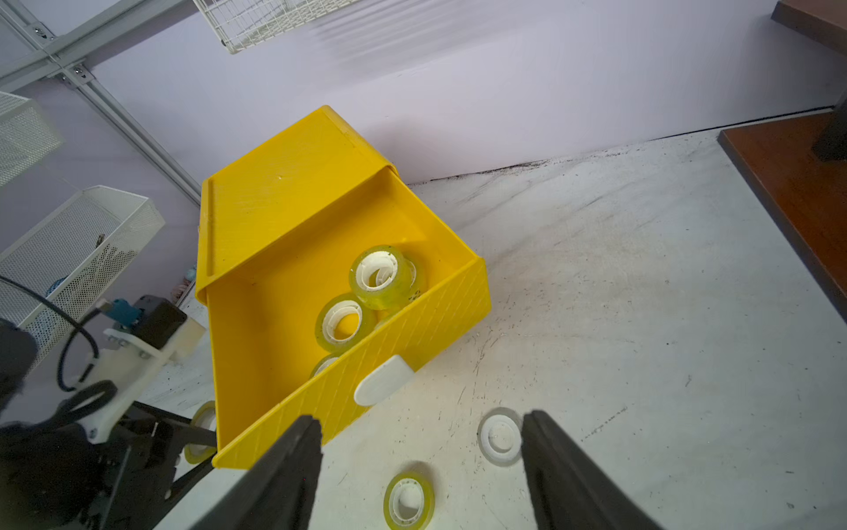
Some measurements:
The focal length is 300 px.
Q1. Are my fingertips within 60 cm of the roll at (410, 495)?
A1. Yep.

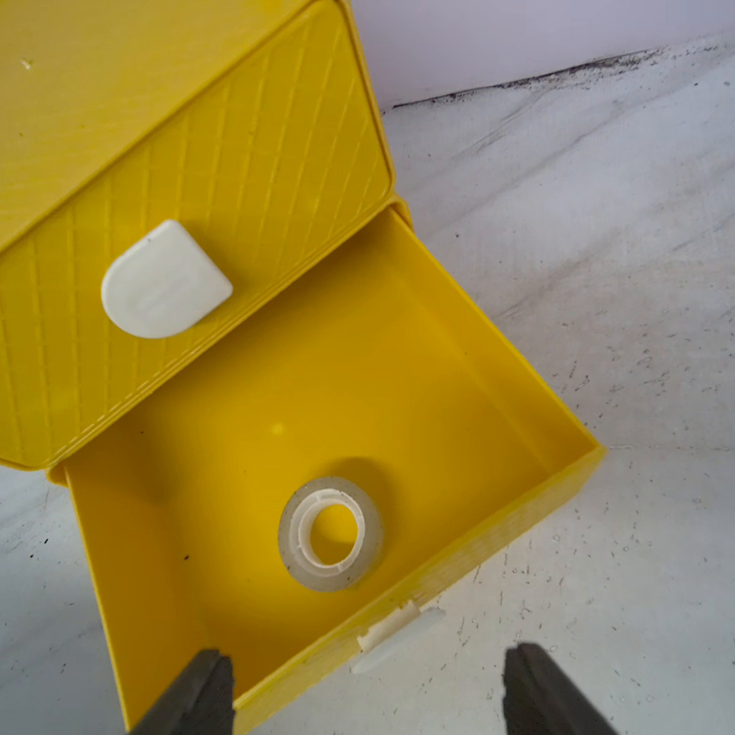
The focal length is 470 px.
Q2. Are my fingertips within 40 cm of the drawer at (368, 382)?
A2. Yep.

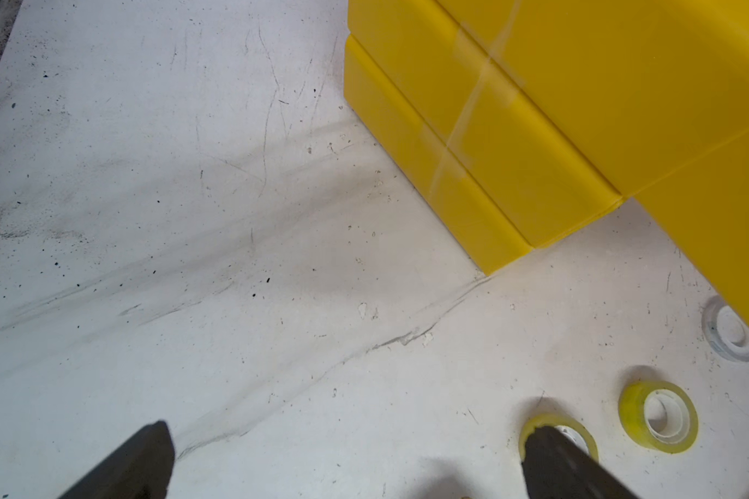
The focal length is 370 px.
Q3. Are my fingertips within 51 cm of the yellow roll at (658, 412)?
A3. Yep.

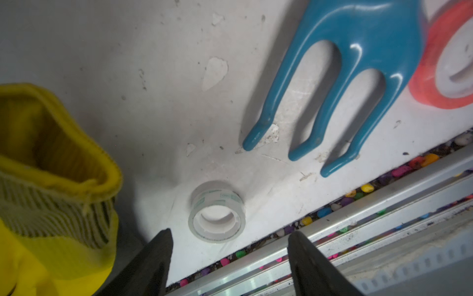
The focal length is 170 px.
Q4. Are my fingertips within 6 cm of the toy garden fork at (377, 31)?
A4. Nope.

